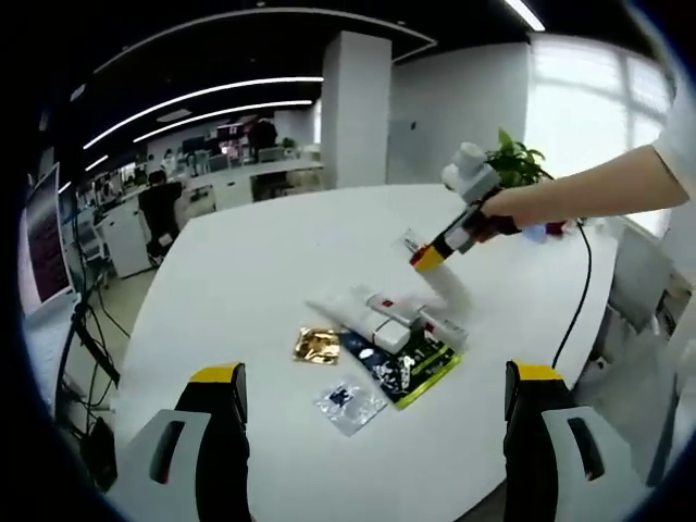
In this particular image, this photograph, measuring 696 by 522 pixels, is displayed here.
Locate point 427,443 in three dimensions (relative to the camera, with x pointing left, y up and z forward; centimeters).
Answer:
(-6.2, -19.0, 19.1)

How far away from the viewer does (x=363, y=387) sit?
0.834ft

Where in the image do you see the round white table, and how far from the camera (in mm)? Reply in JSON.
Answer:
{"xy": [250, 283], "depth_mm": 427}

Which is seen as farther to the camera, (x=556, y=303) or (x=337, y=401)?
(x=556, y=303)

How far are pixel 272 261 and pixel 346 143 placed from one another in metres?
2.491

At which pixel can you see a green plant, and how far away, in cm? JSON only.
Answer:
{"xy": [517, 163], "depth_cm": 77.6}

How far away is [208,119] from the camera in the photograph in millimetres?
3486

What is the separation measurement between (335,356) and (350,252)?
296 millimetres

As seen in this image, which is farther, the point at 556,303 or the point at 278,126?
the point at 278,126

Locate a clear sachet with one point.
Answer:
[350, 400]

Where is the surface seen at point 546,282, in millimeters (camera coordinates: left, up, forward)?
(-445, -36, 458)

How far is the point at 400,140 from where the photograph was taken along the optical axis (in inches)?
123.61

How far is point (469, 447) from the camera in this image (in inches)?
7.06

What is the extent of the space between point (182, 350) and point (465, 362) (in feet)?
1.443

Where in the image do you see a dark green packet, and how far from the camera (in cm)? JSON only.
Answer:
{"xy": [413, 368], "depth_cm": 27.6}

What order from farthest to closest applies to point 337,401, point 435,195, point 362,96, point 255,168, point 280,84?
point 280,84, point 255,168, point 362,96, point 435,195, point 337,401

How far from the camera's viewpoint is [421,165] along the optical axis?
9.813 ft

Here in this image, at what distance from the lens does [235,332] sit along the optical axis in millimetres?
314

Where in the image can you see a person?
(161, 208)

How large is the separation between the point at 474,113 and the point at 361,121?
1.369m

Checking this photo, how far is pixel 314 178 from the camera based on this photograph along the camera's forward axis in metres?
3.347

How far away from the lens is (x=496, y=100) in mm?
1725

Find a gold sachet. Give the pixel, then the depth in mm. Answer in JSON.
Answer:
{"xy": [315, 346], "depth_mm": 306}
